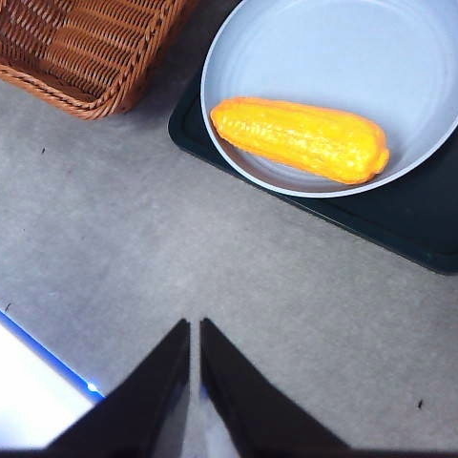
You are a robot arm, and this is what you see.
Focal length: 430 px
Question: To set a sponge in the opposite half of the image from the corn, should the robot put it in the right or left half?
Answer: left

Question: To slide the light-blue plate at (396, 62) to the nearest side edge of the photo, which way should it move, right or left?
Answer: right

